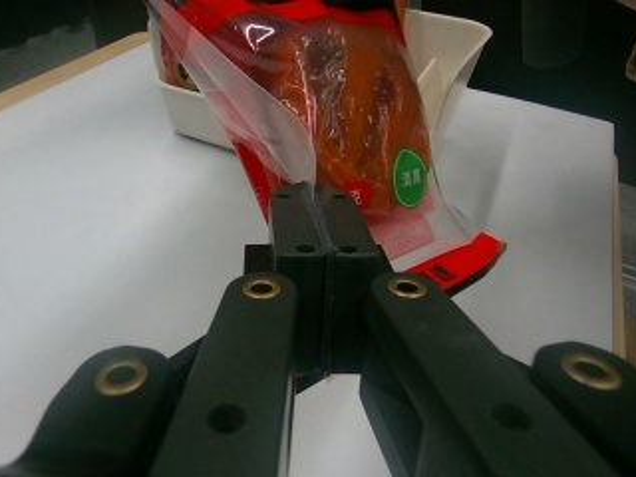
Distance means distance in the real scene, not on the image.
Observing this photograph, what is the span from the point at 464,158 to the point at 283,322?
0.339 m

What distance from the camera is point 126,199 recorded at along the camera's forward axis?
0.993 ft

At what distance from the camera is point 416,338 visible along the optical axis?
0.065m

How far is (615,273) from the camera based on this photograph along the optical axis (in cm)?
29.1

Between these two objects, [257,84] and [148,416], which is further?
[257,84]

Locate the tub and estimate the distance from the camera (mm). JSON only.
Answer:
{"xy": [446, 60], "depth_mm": 355}

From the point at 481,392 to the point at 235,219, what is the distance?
0.256 metres

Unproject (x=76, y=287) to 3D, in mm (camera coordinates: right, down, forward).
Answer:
(-143, 29, 244)

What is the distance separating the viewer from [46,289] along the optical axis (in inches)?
9.50

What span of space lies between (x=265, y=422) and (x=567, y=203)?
0.349 meters

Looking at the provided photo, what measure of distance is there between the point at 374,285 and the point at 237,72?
8.2 cm

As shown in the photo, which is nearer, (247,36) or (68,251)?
(247,36)

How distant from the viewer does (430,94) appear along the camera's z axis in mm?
360

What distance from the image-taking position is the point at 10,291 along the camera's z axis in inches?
9.38

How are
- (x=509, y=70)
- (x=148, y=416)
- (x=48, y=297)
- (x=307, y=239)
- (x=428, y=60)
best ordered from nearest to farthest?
(x=148, y=416) → (x=307, y=239) → (x=48, y=297) → (x=428, y=60) → (x=509, y=70)

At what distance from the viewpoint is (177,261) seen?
266 mm

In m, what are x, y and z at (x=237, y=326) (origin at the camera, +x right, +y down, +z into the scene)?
(-0.013, 0.014, 0.067)

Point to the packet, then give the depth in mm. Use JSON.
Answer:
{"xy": [326, 98], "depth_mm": 126}

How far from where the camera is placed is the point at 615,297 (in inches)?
10.88
